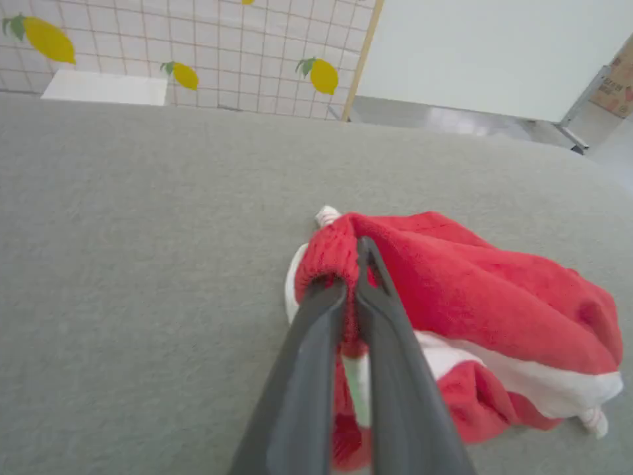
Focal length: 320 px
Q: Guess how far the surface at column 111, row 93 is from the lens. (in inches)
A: About 26.6 in.
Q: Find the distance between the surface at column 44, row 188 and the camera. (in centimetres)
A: It's 22.2 cm away.
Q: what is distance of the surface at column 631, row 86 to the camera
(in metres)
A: 1.969 m, roughly.
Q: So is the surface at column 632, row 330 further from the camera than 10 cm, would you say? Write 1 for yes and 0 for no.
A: 1
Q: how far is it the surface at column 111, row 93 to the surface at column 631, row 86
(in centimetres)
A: Looks like 300.9 cm.
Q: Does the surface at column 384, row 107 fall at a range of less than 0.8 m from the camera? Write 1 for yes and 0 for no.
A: 0
